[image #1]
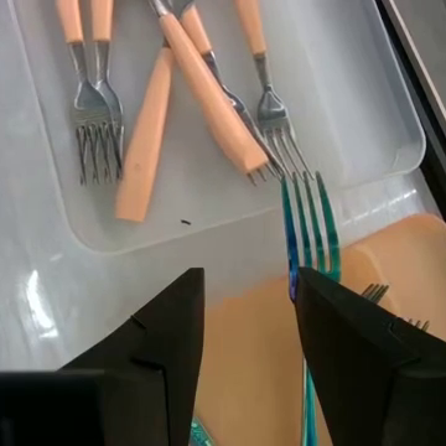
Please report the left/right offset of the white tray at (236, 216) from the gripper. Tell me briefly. Roughly 2 mm left.
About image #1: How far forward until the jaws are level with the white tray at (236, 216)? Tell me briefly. About 146 mm.
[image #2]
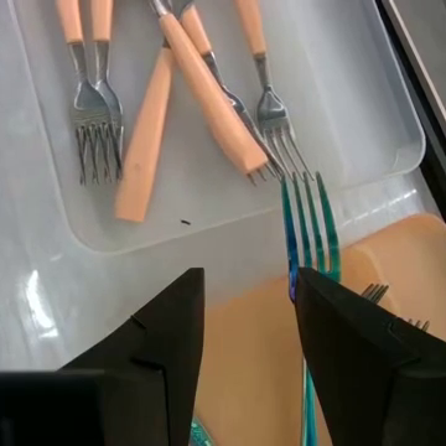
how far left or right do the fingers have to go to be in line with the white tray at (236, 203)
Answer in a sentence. It comes to 2 mm left.
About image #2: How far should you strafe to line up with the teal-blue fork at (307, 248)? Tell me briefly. 30 mm right, approximately.
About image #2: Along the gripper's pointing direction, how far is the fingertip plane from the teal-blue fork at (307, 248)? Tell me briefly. Something like 79 mm.
